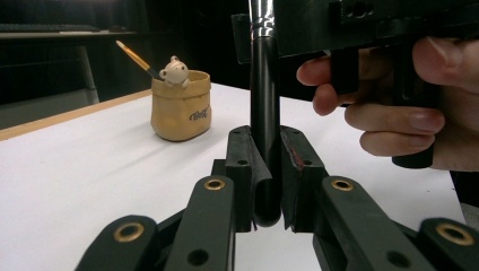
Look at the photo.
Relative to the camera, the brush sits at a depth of 8.7 centimeters.
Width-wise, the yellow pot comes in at 7.3 centimeters.
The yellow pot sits 30.4 centimeters from the camera.
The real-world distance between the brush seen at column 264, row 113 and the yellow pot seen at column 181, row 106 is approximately 23.3 centimeters.
